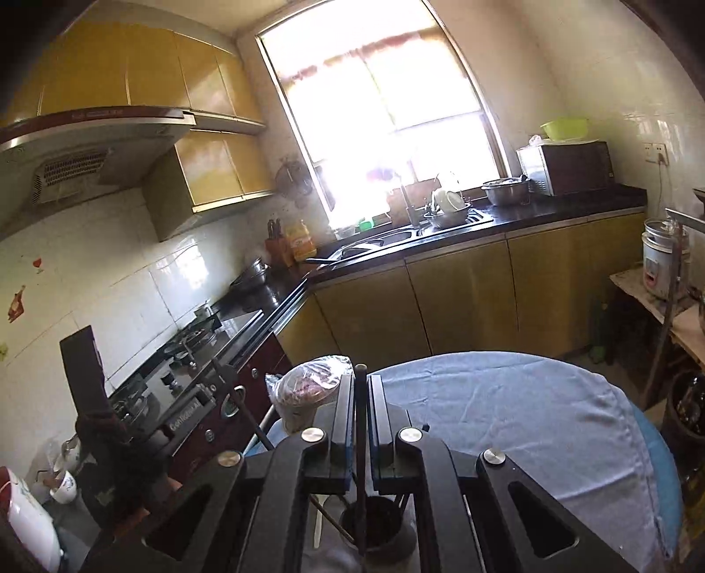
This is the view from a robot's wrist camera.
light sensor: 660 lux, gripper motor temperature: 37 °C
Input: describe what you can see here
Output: a kitchen with yellow cabinets, a bright window over a sink, a stove on the left and a round table covered in blue-grey cloth in front of the gripper.
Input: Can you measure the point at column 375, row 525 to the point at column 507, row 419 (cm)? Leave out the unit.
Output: 29.9
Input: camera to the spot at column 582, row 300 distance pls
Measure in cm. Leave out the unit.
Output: 91.8
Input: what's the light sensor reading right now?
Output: the light sensor reads 660 lux.
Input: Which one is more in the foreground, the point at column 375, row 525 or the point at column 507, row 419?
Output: point at column 375, row 525
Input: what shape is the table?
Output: round
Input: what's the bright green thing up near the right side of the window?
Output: it's a green bowl or basin.
